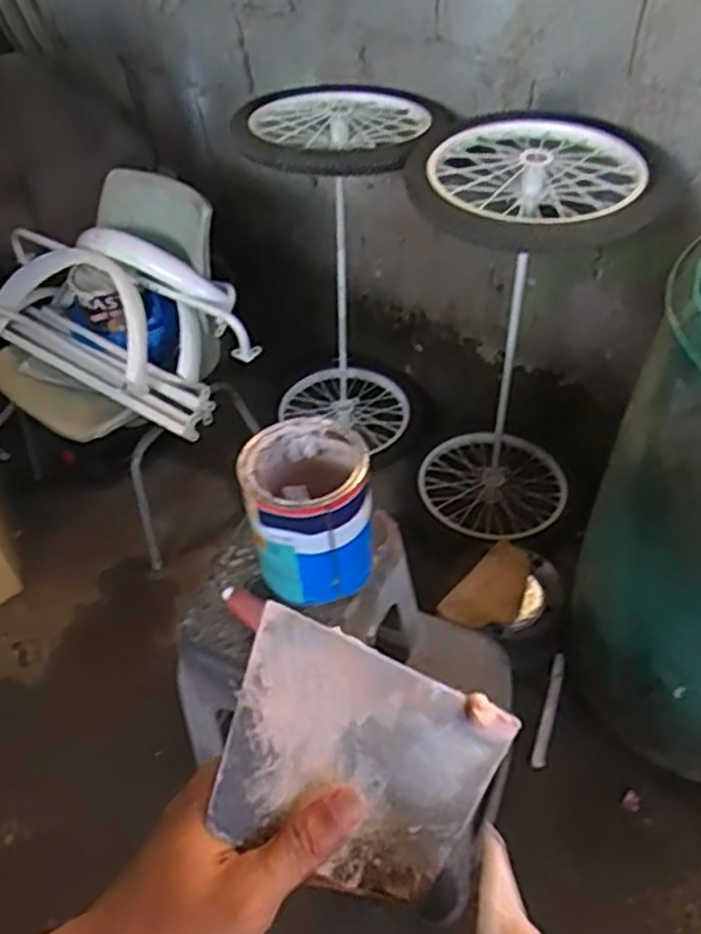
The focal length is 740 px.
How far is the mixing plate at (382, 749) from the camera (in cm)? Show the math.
Edge pixels: (235, 706), (475, 817)
True size ≈ 12.4 cm
Size in pixels = √((475 - 235)² + (817 - 706)²) = 264 px
Distance from the camera = focal length × true size / size in pixels = 740 × 12.4 / 264 = 34.8 cm
